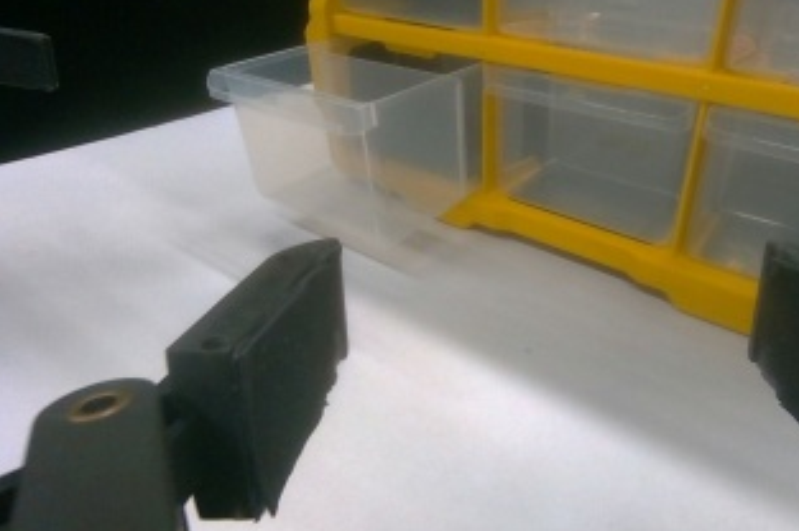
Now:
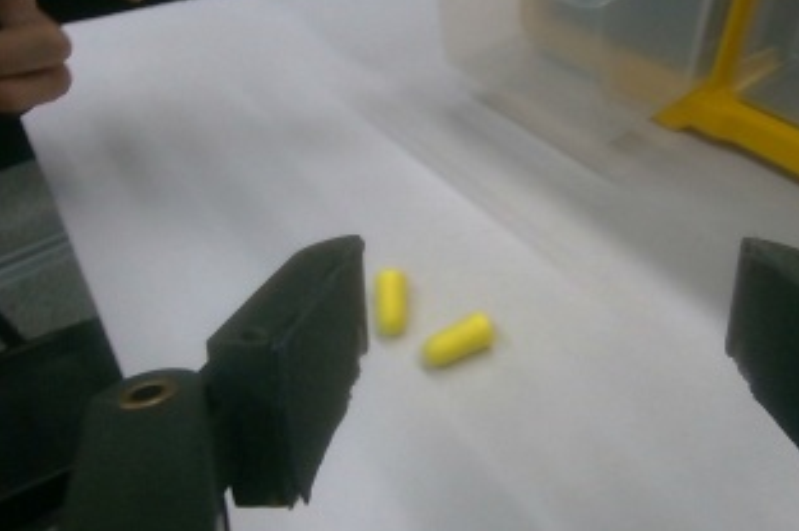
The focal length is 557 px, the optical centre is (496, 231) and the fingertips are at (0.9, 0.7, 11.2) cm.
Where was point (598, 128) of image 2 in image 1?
[388, 230]
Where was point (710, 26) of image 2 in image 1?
[469, 144]
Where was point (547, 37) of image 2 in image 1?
[350, 166]
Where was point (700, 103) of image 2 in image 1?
[478, 203]
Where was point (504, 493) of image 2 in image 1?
out of view
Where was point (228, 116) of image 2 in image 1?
[42, 261]
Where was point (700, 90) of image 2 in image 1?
[476, 193]
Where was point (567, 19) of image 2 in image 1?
[354, 148]
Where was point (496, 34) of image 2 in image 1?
[306, 169]
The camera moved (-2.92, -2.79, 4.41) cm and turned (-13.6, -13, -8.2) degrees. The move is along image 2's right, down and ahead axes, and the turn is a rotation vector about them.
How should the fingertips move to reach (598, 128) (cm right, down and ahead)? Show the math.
Match in image 1: (388, 230)
Lens distortion: small
With the camera's turn undone = (388, 230) rotated by (13.6, 13, 8.2) degrees = (525, 90)
Disparity in x = 525 - 598 = -73 px
Pixels from centre = 525 - 496 = 29 px
Depth = (focal length * move right - pixels from centre * move ahead) / disparity = (557 * (-2.92) - 29 * 4.41) / (-73) = (-1626.44 - 127.89) / (-73) = -1754.33 / (-73) = 24.0 cm
Right of the camera = (x - centre x) * depth / focal length = (598 - 496) * 24.0 / 557 = 4.4 cm
Down from the camera = (y - centre y) * depth / focal length = (128 - 231) * 24.0 / 557 = -4.4 cm
From the fingertips = (right, down, depth) - fingertips = (4.4, -4.4, 24.0) - (0.9, 0.7, 11.2) = (3.5, -5.1, 12.8) cm
Would the fingertips close on that exact spot? no
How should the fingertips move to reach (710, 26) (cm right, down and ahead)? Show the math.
Match in image 1: (469, 144)
Lens distortion: small
With the camera's turn undone = (469, 144) rotated by (13.6, 13, 8.2) degrees = (623, 4)
Disparity in x = 623 - 710 = -87 px
Pixels from centre = 623 - 496 = 127 px
Depth = (focal length * move right - pixels from centre * move ahead) / disparity = (557 * (-2.92) - 127 * 4.41) / (-87) = (-1626.44 - 560.07) / (-87) = -2186.51 / (-87) = 25.1 cm
Right of the camera ~ 9.8 cm
Down from the camera ~ -9.4 cm
From the fingertips = (right, down, depth) - fingertips = (9.8, -9.4, 25.1) - (0.9, 0.7, 11.2) = (8.9, -10.1, 13.9) cm
Would the fingertips close on that exact spot? no
